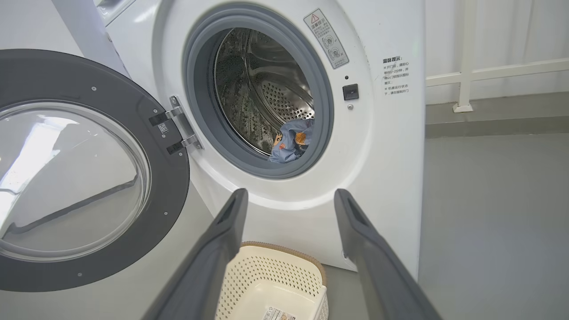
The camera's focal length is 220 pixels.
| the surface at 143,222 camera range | 0.495 m |
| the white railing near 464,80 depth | 0.885 m |
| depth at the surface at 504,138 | 0.815 m |
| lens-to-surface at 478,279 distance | 0.460 m |
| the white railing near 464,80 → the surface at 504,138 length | 0.279 m |
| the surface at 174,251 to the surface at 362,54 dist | 0.890 m |
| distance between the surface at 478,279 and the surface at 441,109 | 0.802 m |
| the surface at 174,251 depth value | 0.816 m |
